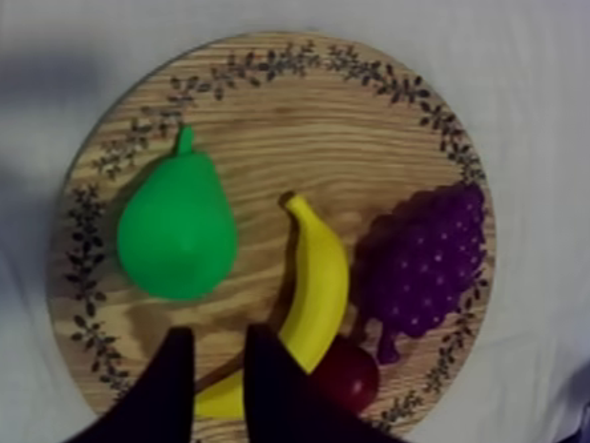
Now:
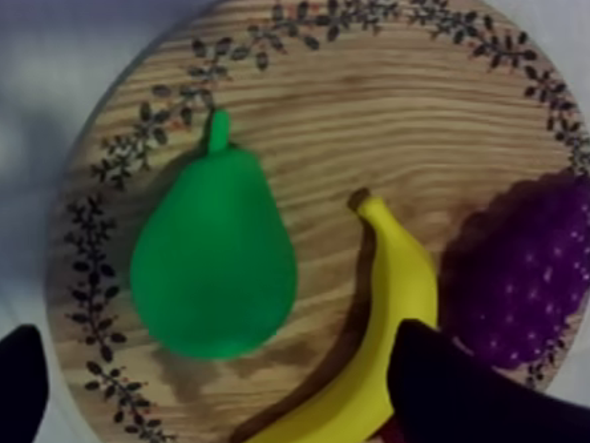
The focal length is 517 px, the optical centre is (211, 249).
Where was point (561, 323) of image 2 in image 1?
[455, 298]
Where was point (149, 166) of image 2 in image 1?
[134, 165]
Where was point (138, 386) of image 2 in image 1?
[113, 340]
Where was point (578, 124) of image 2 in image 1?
[468, 147]
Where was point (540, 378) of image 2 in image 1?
[451, 361]
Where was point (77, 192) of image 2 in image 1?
[81, 179]
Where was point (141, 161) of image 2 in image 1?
[129, 160]
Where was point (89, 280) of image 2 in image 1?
[83, 247]
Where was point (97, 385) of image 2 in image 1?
[80, 336]
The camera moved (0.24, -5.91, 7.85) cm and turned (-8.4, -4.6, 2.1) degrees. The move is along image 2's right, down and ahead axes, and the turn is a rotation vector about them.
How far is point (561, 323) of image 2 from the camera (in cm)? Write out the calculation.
Same point in image 1: (455, 298)
Lens distortion: too large to triangulate
Depth by eye ~ 22.6 cm
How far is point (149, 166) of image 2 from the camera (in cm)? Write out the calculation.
Same point in image 1: (134, 165)
Lens distortion: small
Without the rotation = (134, 165) rotated by (8.4, 4.6, -2.1) degrees = (170, 88)
Parallax in y = 88 - 166 = -78 px
Pixels from centre = 88 - 249 = -161 px
Depth = (focal length * move down - pixels from centre * move ahead) / parallax = (517 * (-5.91) - (-161) * 7.85) / (-78) = (-3055.47 - (-1263.85)) / (-78) = -1791.62 / (-78) = 23.0 cm
